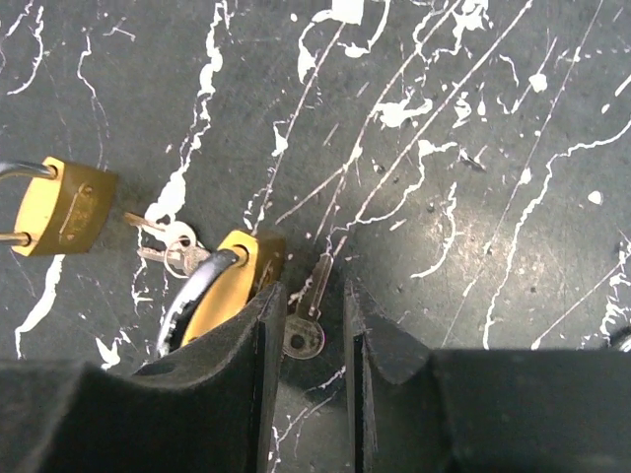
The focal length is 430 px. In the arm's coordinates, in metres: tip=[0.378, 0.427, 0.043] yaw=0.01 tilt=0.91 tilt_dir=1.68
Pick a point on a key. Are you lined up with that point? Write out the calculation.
Key: at (304, 344)
Going straight down, the gripper lands at: (322, 286)
Error right in the picture ~ -0.007 m
Error up in the picture ~ -0.023 m
Picture right, in the arm's axes = (cos(yaw), sin(yaw)) = (cos(0.01), sin(0.01)) = (1.000, 0.010)
Picture up, in the arm's axes = (-sin(yaw), cos(yaw)) = (-0.010, 1.000)
Move = error right * picture right + error up * picture up = -0.007 * (1.000, 0.010) + (-0.023) * (-0.010, 1.000) = (-0.007, -0.023) m
New position = tip + move = (0.378, 0.427) + (-0.007, -0.023) = (0.371, 0.404) m
Length of the move = sqrt((-0.007)**2 + (-0.023)**2) = 0.024 m
Lined up (within 0.02 m)? 0.024 >= 0.02, so no
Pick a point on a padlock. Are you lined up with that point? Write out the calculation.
Padlock: at (68, 197)
Going straight down, the gripper lands at: (322, 286)
Error right in the picture ~ -0.089 m
Error up in the picture ~ 0.035 m
Picture right, in the arm's axes = (cos(yaw), sin(yaw)) = (cos(0.01), sin(0.01)) = (1.000, 0.010)
Picture up, in the arm's axes = (-sin(yaw), cos(yaw)) = (-0.010, 1.000)
Move = error right * picture right + error up * picture up = -0.089 * (1.000, 0.010) + 0.035 * (-0.010, 1.000) = (-0.089, 0.034) m
New position = tip + move = (0.378, 0.427) + (-0.089, 0.034) = (0.289, 0.461) m
Length of the move = sqrt((-0.089)**2 + 0.034**2) = 0.095 m
Lined up (within 0.02 m)? 0.095 >= 0.02, so no
